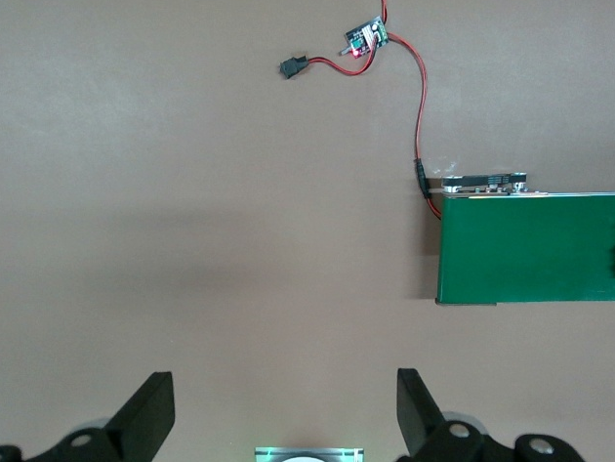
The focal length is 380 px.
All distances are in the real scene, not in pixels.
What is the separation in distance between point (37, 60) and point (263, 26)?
1.054 feet

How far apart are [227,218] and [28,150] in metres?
0.311

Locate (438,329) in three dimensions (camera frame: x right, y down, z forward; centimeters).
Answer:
(21.3, 16.0, 60.8)

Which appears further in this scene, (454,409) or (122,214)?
(454,409)

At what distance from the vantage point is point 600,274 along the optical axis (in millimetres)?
500

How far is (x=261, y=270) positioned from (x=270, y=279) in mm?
22

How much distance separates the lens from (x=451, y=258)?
50.9cm

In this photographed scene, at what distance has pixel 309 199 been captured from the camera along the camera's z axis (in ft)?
1.862

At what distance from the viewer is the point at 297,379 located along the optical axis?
0.638m

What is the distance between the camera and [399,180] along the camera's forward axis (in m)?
0.556

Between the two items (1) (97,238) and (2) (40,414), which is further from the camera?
(2) (40,414)

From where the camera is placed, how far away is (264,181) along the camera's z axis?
0.563 metres

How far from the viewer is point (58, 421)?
675 millimetres

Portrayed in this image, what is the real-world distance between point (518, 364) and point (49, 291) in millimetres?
783

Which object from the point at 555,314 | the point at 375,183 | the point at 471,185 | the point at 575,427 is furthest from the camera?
the point at 575,427

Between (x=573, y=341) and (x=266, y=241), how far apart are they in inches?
20.56

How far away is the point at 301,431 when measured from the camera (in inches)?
26.11

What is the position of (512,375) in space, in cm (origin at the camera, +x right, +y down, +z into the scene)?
(34.4, 24.2, 62.2)

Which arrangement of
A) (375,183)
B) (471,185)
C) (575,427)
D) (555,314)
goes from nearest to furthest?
(471,185), (375,183), (555,314), (575,427)

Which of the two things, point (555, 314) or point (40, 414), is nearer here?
point (555, 314)

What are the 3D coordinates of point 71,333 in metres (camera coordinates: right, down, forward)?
(-0.396, 0.172, 0.633)

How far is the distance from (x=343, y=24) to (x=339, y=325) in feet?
1.457

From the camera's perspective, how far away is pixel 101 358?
25.29 inches
